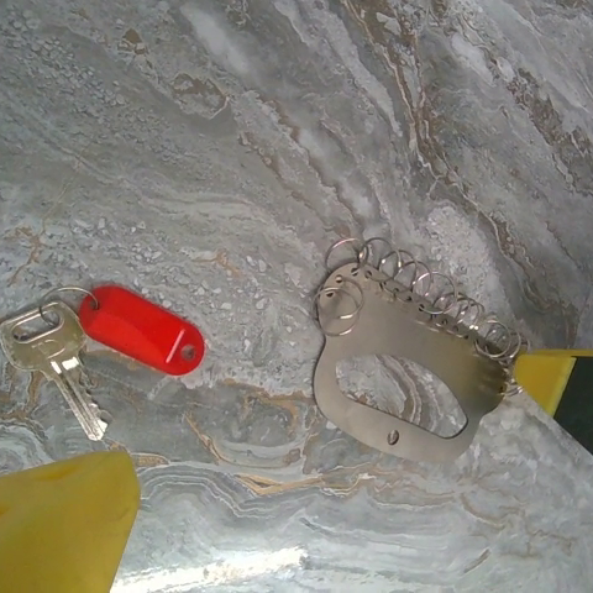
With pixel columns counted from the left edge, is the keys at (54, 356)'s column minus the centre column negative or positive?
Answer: negative
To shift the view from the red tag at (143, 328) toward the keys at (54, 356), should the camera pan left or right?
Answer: left
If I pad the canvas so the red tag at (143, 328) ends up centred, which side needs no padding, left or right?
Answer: right
